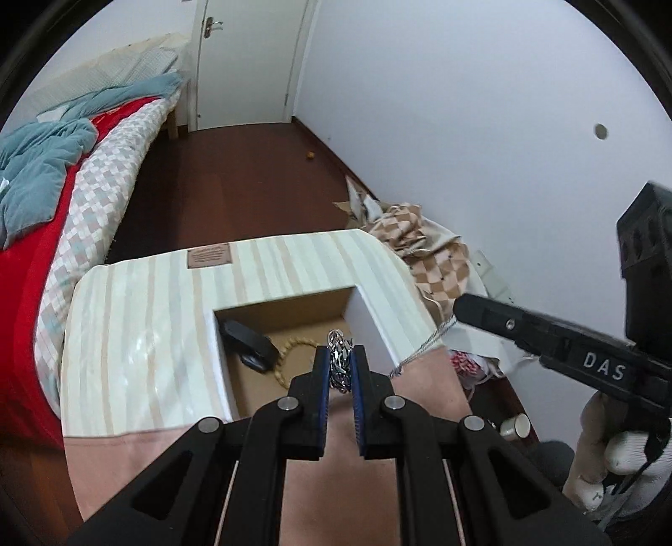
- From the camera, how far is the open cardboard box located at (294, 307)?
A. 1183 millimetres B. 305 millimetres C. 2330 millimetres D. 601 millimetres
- B. 305 millimetres
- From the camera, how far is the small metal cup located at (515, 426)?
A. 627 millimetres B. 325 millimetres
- A. 627 millimetres
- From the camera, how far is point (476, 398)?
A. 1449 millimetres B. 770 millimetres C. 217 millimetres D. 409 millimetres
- B. 770 millimetres
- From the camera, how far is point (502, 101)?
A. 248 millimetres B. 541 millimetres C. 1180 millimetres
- B. 541 millimetres
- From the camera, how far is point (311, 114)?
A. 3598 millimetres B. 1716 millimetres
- B. 1716 millimetres
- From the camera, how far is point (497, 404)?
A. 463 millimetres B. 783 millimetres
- B. 783 millimetres
